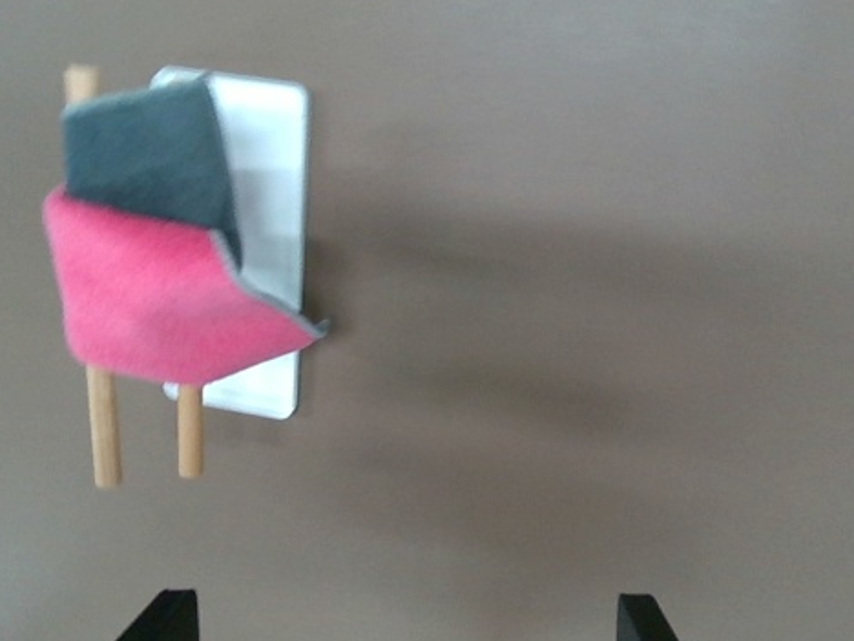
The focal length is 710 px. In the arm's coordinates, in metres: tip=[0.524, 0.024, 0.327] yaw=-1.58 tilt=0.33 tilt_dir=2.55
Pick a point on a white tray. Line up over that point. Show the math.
White tray: at (261, 112)
Going straight down, the gripper lands at: (531, 256)
Gap right in the image ≈ -0.180 m
Gap up in the image ≈ 0.093 m
Image right, in the arm's axes = (cos(yaw), sin(yaw)) = (cos(-1.58), sin(-1.58)) = (-0.009, -1.000)
Image up, in the arm's axes = (-sin(yaw), cos(yaw)) = (1.000, -0.009)
Move = gap right · image right + gap up · image up = -0.180 · (-0.009, -1.000) + 0.093 · (1.000, -0.009) = (0.095, 0.179) m
Goal = tip + move = (0.524, 0.024) + (0.095, 0.179) = (0.619, 0.203) m
Length of the move = √(0.095² + 0.179²) = 0.203 m
Lined up before the move (within 0.02 m)? 0.203 ≥ 0.02, so no
